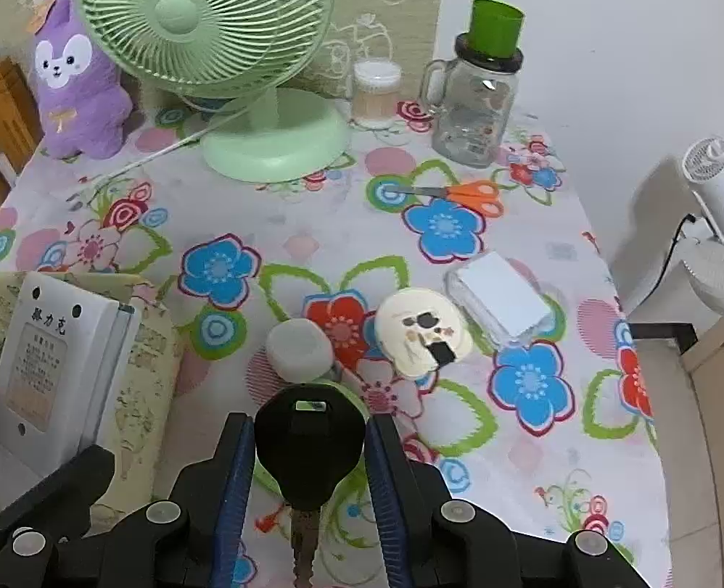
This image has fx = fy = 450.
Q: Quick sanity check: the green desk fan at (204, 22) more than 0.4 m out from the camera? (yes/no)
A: No
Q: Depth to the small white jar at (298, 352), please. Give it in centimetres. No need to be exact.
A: 32 cm
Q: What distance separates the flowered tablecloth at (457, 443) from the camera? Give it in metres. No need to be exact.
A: 0.31 m
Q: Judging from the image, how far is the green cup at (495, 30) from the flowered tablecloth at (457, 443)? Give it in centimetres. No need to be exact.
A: 36 cm
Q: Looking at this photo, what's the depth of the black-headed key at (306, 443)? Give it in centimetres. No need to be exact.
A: 12 cm
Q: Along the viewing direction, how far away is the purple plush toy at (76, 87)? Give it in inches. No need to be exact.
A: 16 in
